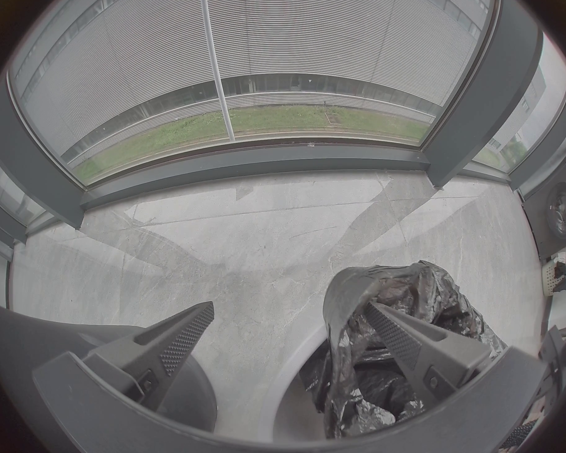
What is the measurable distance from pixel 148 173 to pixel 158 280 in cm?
32.0

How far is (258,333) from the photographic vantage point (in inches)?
11.24

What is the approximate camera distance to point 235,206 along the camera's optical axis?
397mm

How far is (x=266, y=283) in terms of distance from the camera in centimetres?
32.6

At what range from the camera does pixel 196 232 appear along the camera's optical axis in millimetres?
369

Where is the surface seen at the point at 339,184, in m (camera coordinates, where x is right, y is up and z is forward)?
(0.158, 0.118, 0.428)

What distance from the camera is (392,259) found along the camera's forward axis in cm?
34.5

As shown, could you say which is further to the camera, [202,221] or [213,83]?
[202,221]

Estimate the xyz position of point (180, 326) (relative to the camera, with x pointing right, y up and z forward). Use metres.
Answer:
(-0.048, -0.046, 0.060)

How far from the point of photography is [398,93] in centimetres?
29.3

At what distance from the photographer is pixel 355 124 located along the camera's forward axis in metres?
0.403

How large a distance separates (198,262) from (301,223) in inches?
10.09

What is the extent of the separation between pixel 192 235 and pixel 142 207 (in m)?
0.221

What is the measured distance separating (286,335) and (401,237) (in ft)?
1.220

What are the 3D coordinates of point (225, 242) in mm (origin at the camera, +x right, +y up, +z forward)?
(-131, -36, 360)

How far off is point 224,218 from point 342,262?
0.978 feet

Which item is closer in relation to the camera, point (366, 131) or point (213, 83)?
point (213, 83)

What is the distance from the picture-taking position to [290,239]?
1.196 feet

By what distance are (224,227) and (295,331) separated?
0.916ft

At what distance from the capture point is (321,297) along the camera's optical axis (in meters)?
0.317

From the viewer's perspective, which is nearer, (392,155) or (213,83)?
(213,83)
